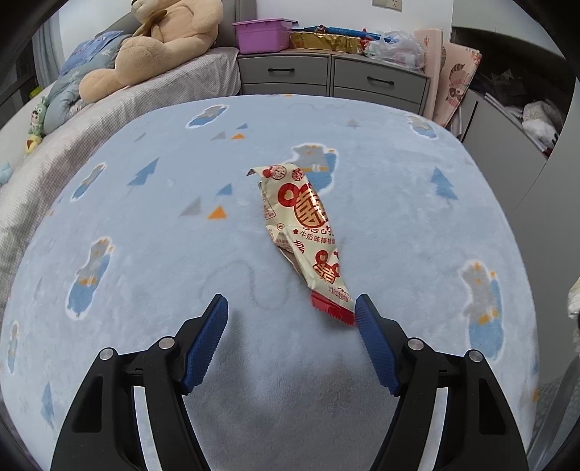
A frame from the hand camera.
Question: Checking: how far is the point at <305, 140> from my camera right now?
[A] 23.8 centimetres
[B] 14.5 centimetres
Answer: [A] 23.8 centimetres

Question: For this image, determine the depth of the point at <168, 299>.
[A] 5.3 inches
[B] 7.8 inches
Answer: [A] 5.3 inches

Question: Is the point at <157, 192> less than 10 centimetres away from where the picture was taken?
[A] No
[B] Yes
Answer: [A] No

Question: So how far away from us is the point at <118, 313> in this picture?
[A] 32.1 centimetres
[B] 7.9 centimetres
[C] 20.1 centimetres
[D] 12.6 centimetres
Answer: [D] 12.6 centimetres

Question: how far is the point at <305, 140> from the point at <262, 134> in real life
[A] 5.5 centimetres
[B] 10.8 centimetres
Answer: [A] 5.5 centimetres

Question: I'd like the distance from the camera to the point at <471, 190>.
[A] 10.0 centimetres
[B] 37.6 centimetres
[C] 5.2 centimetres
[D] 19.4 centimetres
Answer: [D] 19.4 centimetres

